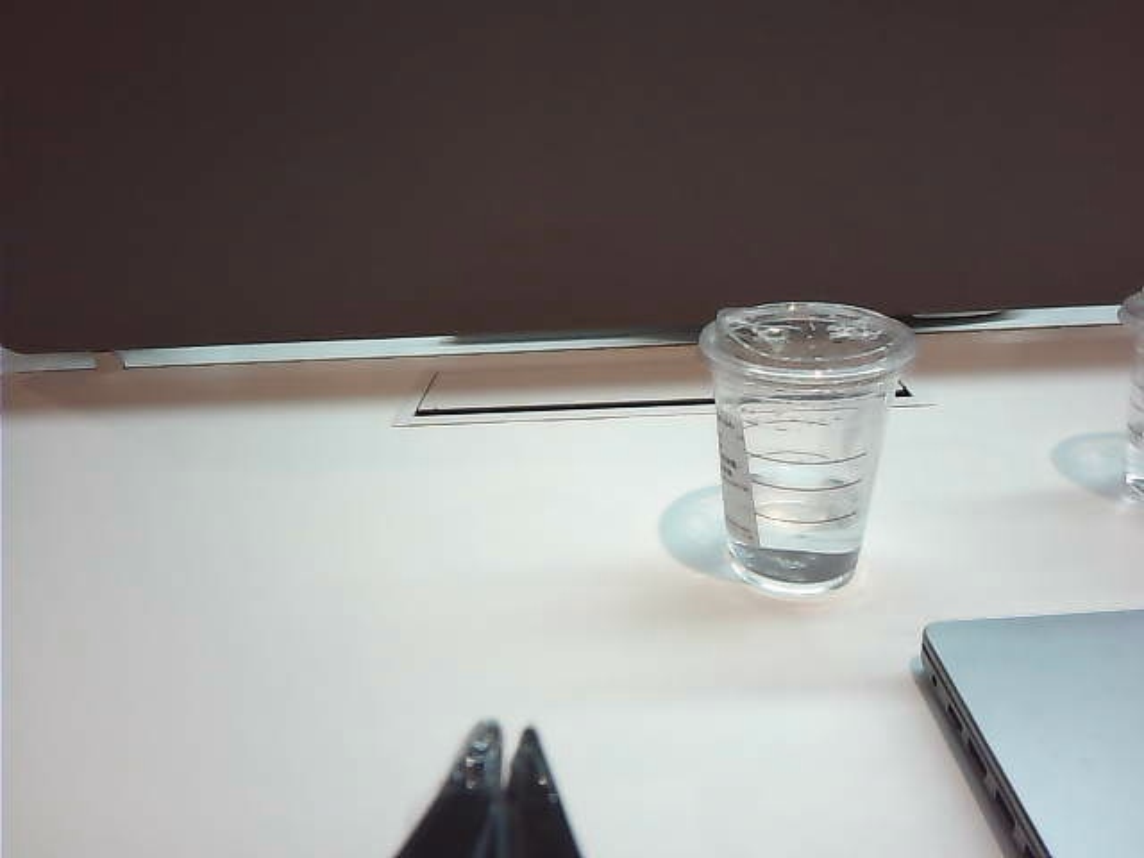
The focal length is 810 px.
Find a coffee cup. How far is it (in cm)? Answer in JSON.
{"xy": [805, 449], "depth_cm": 35.9}
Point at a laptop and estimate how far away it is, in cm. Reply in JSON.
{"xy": [1055, 717], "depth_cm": 29.1}
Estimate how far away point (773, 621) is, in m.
0.387
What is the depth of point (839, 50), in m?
0.636
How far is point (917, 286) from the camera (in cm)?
72.6
